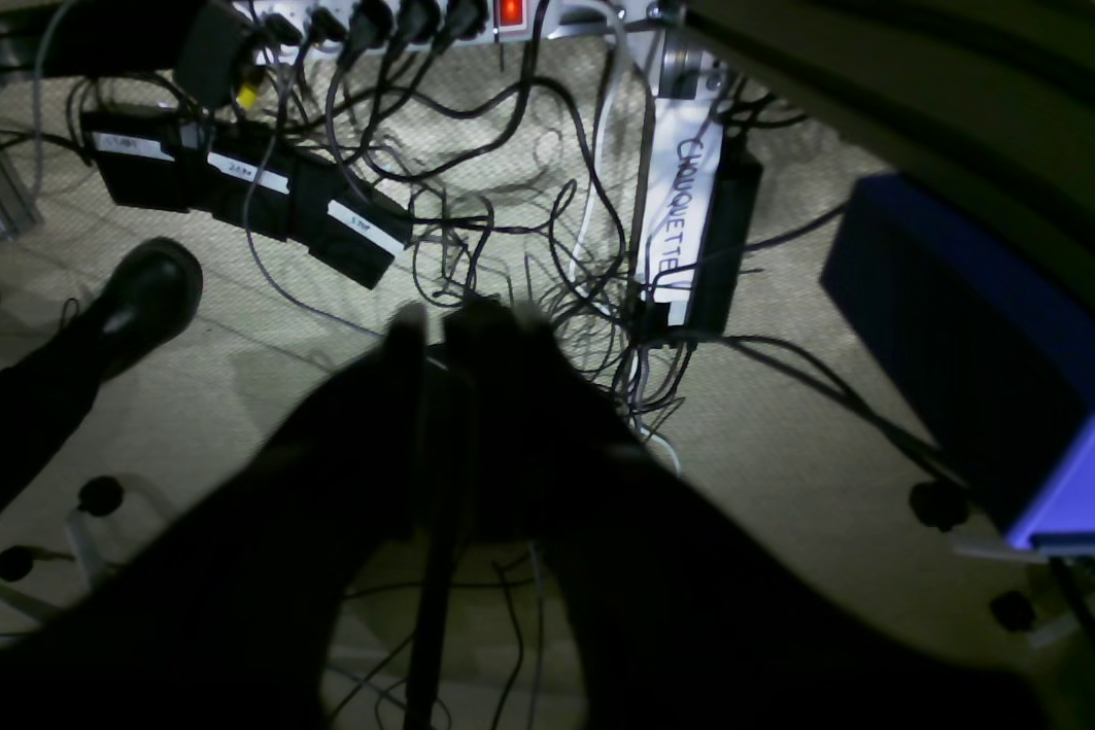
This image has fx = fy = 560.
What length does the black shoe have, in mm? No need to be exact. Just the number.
163
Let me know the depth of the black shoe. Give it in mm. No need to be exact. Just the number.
750
